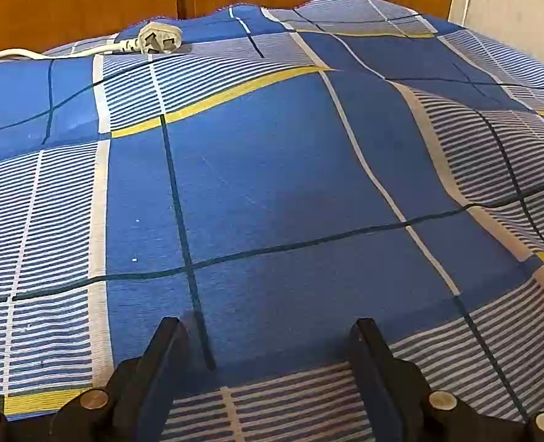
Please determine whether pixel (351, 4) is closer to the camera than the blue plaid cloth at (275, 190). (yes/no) no
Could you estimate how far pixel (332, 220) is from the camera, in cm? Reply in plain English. Pixel (332, 220) appears at a camera distance of 16.3 cm.
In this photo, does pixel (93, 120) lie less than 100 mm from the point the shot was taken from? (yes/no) no
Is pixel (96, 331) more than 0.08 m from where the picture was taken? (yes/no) yes
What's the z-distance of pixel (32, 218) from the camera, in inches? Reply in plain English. The camera sees pixel (32, 218) at a depth of 6.3 in.
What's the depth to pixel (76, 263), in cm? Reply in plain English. The z-distance from the camera to pixel (76, 263) is 14.1 cm.
